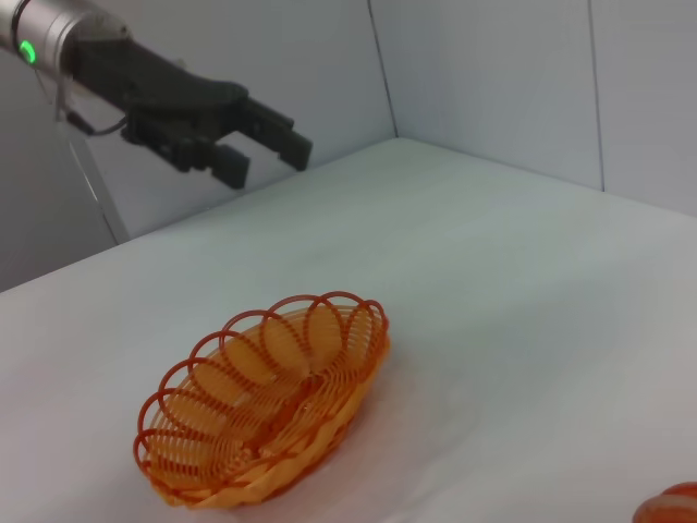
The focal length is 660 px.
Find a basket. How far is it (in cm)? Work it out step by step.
Location: (255, 411)
Edge pixels: (162, 496), (365, 301)
Span in the image = √((365 - 162)² + (496 - 301)²) = 281 px
Physical span ≈ 17.4 cm
Depth = focal length · physical span / span in the image = 660 · 17.4 / 281 = 40.9 cm
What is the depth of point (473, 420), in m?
0.391
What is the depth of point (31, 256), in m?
1.043
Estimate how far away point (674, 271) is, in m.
0.476
